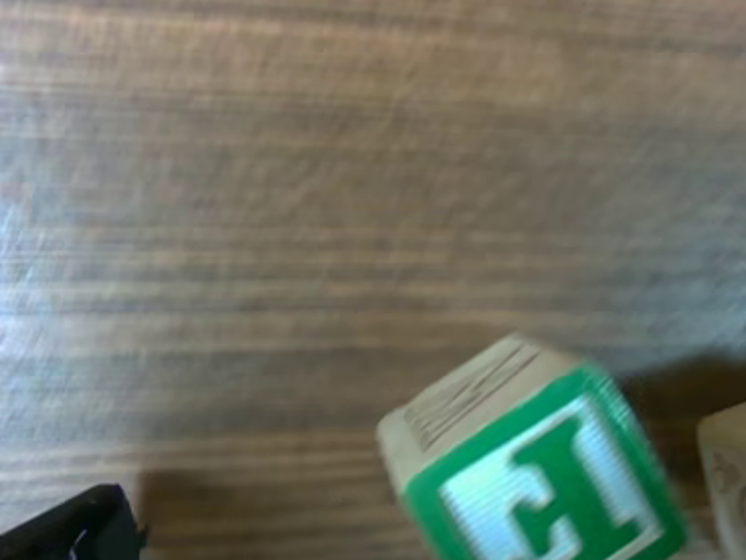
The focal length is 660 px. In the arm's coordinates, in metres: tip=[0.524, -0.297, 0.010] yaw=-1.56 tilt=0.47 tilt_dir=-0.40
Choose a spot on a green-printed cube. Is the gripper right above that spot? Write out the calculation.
Green-printed cube: at (526, 476)
Where the gripper would land: (447, 520)
Error right in the image ≈ 0.007 m
Error up in the image ≈ 0.010 m
Image right, in the arm's axes = (cos(yaw), sin(yaw)) = (cos(-1.56), sin(-1.56)) = (0.011, -1.000)
Image up, in the arm's axes = (-sin(yaw), cos(yaw)) = (1.000, 0.011)
Move = error right * image right + error up * image up = 0.007 * (0.011, -1.000) + 0.010 * (1.000, 0.011) = (0.010, -0.007) m
New position = tip + move = (0.524, -0.297) + (0.010, -0.007) = (0.534, -0.304) m
Length of the move = sqrt(0.010^2 + (-0.007)^2) = 0.012 m
Lined up (within 0.02 m)? 0.012 < 0.02, so yes
